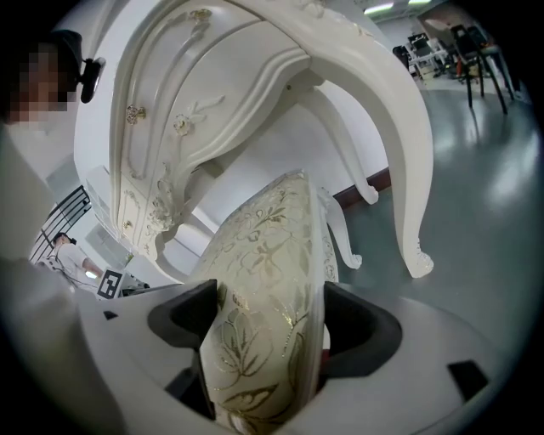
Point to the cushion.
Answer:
(263, 305)

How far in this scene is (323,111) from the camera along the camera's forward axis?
0.323m

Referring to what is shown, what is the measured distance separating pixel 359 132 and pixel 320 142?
0.167m

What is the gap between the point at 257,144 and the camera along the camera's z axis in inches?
20.14

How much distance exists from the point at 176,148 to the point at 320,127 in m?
0.500

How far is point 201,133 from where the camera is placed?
0.121m

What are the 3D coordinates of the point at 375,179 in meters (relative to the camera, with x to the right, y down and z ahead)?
(0.503, -0.193, 0.497)

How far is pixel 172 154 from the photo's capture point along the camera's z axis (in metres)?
0.148

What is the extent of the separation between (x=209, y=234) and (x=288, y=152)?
72.8 cm

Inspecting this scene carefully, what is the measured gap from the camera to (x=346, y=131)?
345mm

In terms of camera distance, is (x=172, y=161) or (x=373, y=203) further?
(x=373, y=203)

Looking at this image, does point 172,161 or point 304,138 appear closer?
point 172,161

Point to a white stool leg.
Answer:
(340, 234)

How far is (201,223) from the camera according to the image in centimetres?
83.4

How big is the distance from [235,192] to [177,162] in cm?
55.7

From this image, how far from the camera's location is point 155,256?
39.6 centimetres

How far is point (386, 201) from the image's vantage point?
0.470 meters

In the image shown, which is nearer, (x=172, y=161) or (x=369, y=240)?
(x=172, y=161)

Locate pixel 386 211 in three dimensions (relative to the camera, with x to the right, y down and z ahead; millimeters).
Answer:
(507, -35, 446)
